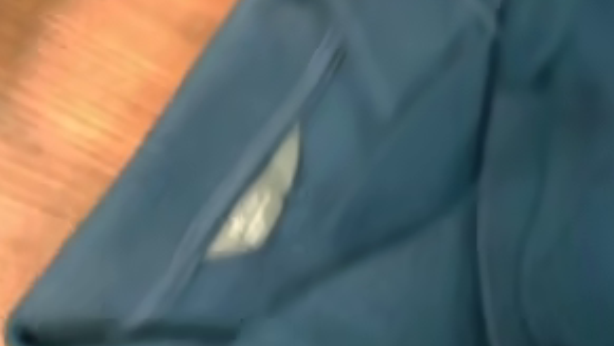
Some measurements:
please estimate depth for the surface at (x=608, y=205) 0.243 meters
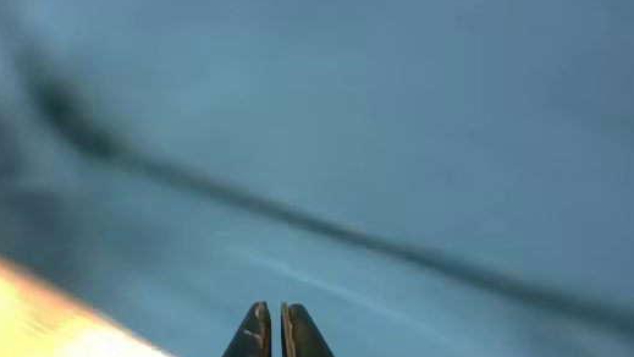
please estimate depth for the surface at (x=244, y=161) 0.249 meters
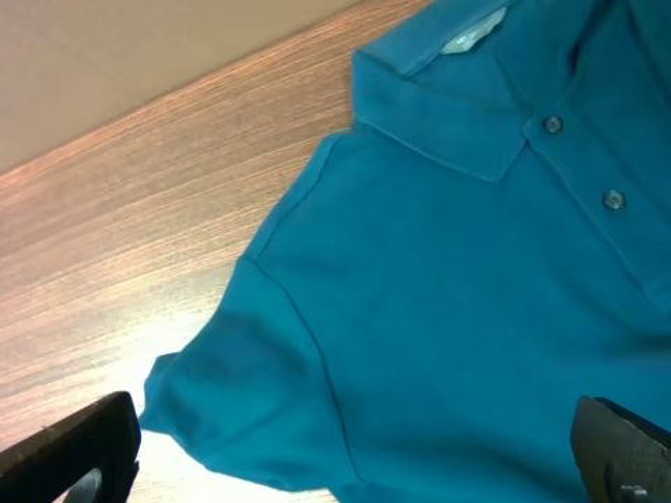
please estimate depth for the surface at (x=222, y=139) 0.390 meters
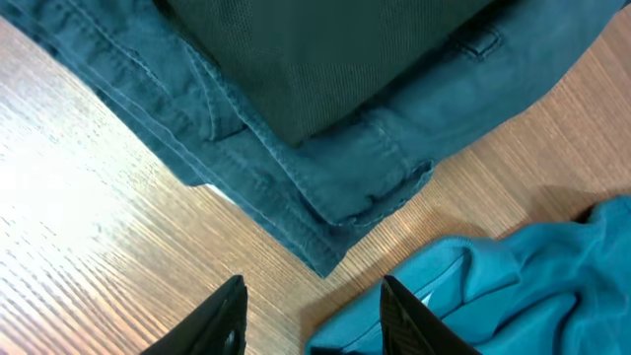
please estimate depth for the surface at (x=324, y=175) 0.123 meters
